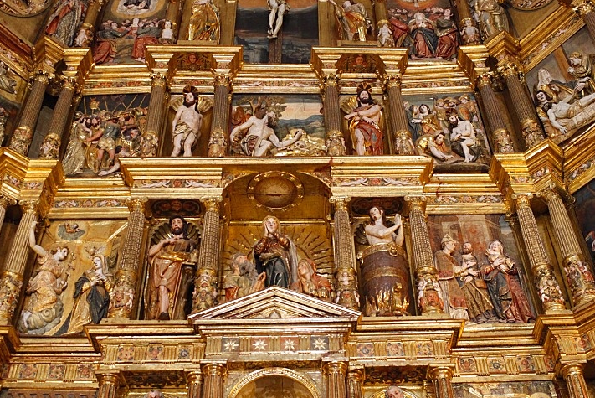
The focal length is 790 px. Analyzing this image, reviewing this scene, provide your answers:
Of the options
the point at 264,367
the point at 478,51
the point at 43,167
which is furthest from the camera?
the point at 478,51

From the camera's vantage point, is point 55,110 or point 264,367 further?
point 55,110

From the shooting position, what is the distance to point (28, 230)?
12.1 m

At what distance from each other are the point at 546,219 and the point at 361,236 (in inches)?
116

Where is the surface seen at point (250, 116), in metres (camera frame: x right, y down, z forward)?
(-0.86, -1.50, 14.44)

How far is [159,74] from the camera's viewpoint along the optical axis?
1504cm

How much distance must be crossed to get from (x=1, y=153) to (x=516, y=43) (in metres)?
9.44

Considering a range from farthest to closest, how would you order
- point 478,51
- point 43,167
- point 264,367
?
1. point 478,51
2. point 43,167
3. point 264,367

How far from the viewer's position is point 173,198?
1260 cm

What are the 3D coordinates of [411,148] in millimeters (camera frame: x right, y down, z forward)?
(1942, -856, 13452)

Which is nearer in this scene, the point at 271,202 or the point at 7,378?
the point at 7,378

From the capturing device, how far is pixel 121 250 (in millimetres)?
12293

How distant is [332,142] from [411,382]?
4647 millimetres

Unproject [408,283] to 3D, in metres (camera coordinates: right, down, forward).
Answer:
(1.68, 1.28, 11.86)

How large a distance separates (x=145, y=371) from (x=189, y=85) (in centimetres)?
640

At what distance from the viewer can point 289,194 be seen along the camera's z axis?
13.2m

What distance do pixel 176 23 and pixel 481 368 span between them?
379 inches

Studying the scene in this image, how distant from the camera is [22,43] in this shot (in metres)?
14.6

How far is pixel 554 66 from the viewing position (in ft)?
46.5

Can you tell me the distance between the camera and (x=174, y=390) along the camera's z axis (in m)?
10.5

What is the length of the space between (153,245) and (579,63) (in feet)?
25.7

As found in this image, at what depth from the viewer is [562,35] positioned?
14241 mm

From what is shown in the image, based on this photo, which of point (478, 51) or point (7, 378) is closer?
point (7, 378)
